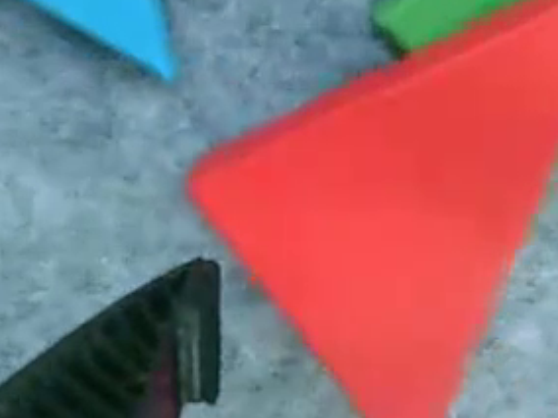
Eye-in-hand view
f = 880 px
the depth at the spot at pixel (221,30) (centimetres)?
Close to 12.8 centimeters.
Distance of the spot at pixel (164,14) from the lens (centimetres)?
The spot at pixel (164,14) sits about 12.6 centimeters away.
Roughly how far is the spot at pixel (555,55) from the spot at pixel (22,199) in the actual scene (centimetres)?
~8.5 centimeters
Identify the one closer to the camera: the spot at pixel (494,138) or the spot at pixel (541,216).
The spot at pixel (494,138) is in front.
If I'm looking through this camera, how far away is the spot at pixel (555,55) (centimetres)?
The spot at pixel (555,55) sits about 10.8 centimeters away.
